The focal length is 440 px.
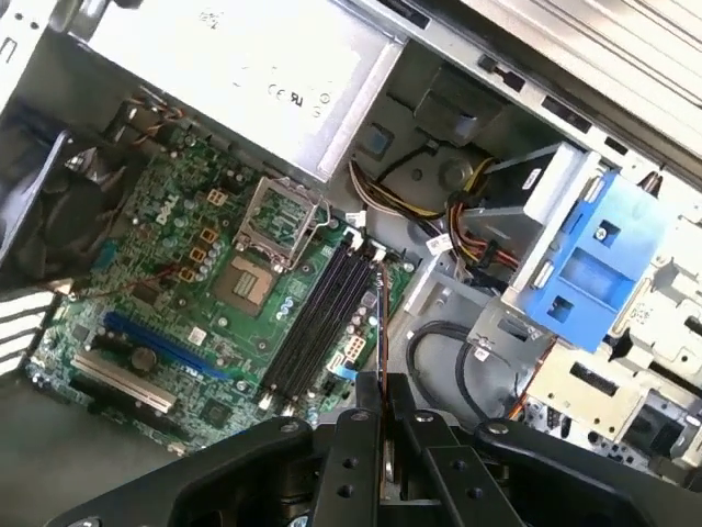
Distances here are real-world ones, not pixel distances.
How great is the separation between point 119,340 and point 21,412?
0.273ft

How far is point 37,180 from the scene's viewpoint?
0.206 metres

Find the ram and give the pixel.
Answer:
[383,331]

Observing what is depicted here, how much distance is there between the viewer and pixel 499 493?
0.079 meters

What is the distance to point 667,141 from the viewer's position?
0.205 metres

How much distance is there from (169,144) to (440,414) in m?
0.312

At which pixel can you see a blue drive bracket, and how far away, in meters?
(598, 258), 0.212 meters

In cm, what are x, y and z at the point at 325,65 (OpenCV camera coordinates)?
(-1.3, -9.8, 20.7)

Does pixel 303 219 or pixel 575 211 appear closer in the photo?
pixel 575 211

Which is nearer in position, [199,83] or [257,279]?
[199,83]

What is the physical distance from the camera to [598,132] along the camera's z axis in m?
0.209

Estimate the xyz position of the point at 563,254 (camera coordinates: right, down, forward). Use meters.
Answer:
(0.105, -0.007, 0.215)

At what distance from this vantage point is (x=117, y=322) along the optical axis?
0.351 m

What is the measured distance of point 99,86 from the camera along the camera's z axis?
0.247 m

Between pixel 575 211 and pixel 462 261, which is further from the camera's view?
pixel 462 261

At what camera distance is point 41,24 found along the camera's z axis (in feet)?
0.608

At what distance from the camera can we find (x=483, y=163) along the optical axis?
0.333m

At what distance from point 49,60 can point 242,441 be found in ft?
0.672

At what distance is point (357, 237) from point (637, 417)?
22.0 cm
